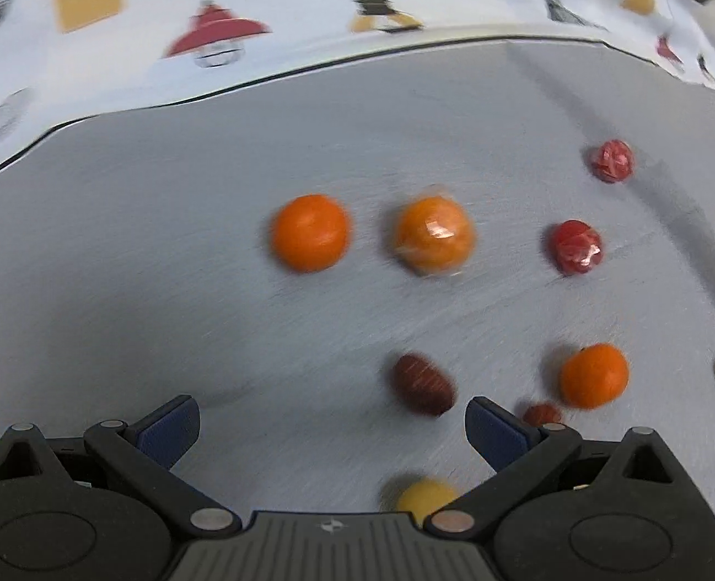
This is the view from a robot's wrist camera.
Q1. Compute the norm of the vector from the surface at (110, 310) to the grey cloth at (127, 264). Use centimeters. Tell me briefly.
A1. 2.6 cm

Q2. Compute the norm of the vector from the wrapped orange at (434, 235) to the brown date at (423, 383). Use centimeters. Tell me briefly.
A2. 6.9 cm

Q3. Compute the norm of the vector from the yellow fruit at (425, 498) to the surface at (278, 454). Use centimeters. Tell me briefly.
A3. 6.6 cm

